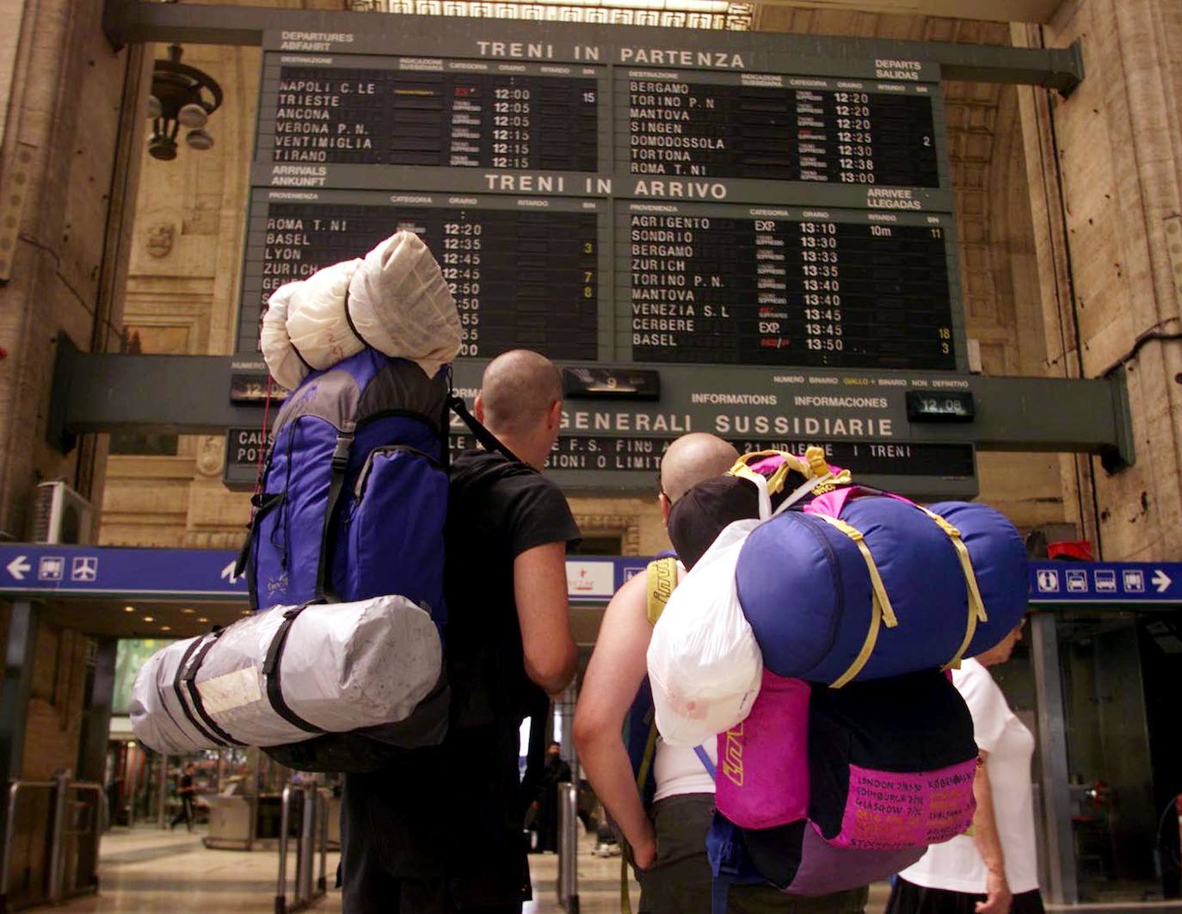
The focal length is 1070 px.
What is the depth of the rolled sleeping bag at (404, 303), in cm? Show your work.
Endpoints: (368, 252), (439, 369)
Real span ≈ 24.7 cm
Span in pixels = √((439 - 368)² + (369 - 252)²) = 137 px
Distance from the camera = focal length × real span / span in pixels = 1070 × 24.7 / 137 = 192.9 cm
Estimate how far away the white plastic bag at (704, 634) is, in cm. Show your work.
Endpoints: (723, 528), (729, 730)
Real span ≈ 29.3 cm
Span in pixels = √((729 - 723)² + (730 - 528)²) = 202 px
Distance from the camera = focal length × real span / span in pixels = 1070 × 29.3 / 202 = 155.2 cm
